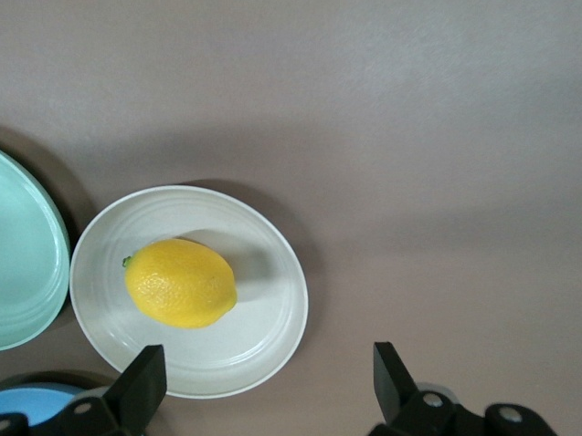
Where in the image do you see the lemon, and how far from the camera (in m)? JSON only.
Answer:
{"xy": [181, 283], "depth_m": 0.241}

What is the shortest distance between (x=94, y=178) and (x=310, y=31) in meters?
0.205

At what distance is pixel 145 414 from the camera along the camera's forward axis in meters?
0.129

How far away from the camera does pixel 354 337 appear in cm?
32.1

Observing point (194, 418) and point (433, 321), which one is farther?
point (194, 418)

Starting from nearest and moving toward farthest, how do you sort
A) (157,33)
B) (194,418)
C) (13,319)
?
(157,33) < (13,319) < (194,418)

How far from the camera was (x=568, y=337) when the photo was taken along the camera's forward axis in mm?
310

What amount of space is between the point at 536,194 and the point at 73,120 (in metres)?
0.369

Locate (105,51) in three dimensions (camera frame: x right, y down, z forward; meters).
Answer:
(-0.137, -0.123, 0.261)

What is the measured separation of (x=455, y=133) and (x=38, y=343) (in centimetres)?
41.8

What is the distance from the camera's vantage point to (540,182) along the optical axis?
0.895ft

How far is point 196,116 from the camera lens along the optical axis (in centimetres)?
27.1

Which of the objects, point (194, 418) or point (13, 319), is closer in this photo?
point (13, 319)

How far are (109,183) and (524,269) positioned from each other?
354 millimetres

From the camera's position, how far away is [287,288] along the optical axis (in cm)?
29.5

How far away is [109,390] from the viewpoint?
11.5cm

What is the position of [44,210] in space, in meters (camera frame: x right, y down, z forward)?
(-0.201, -0.006, 0.286)

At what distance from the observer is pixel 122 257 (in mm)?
294
